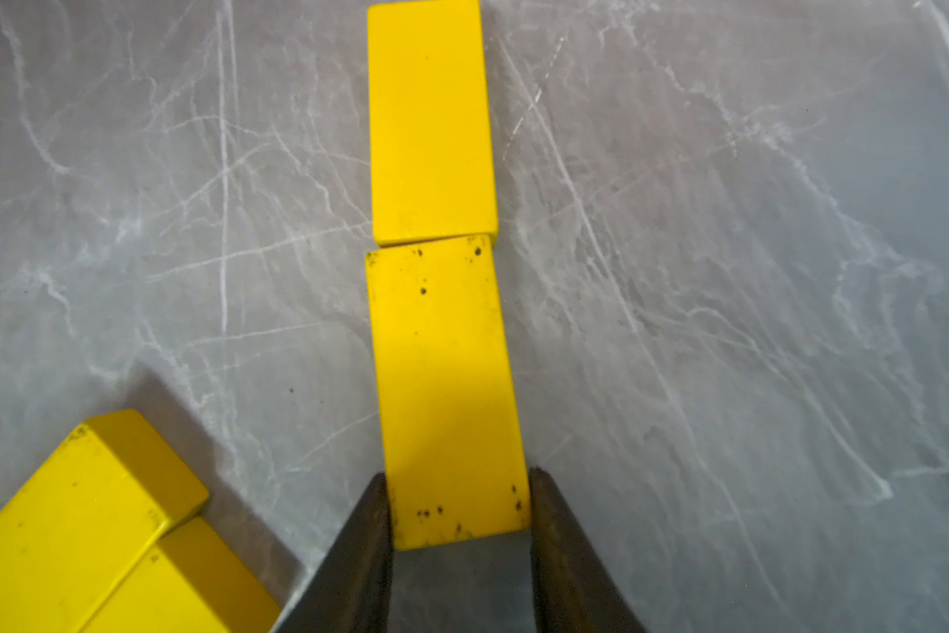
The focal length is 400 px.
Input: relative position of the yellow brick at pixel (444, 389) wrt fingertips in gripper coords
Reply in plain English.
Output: It's 0.5 cm to the left, 2.4 cm up and 0.7 cm forward.
